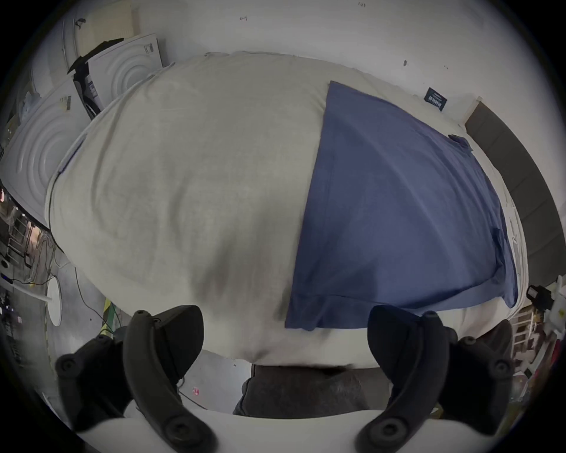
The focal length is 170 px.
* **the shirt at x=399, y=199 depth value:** 18 cm
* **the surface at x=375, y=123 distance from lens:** 25 cm
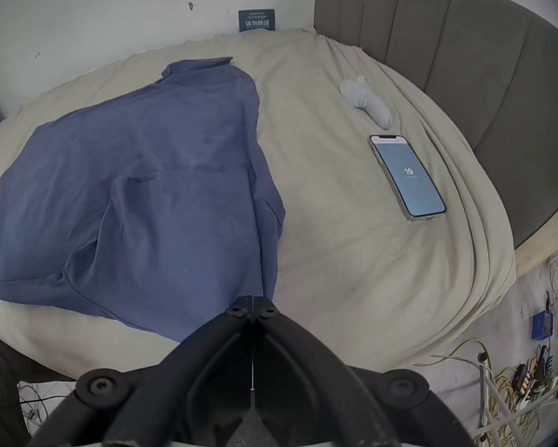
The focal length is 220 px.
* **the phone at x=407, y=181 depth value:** 25 cm
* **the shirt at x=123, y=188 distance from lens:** 19 cm
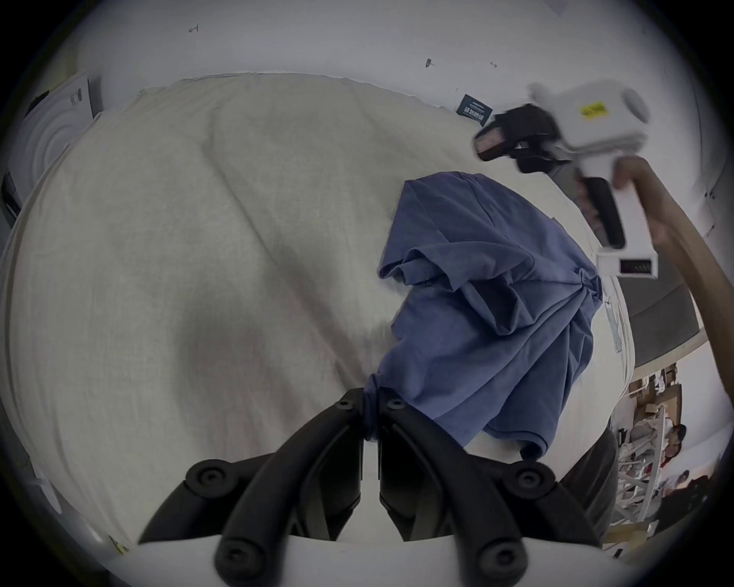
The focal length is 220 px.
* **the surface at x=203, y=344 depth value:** 10 cm
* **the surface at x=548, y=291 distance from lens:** 17 cm
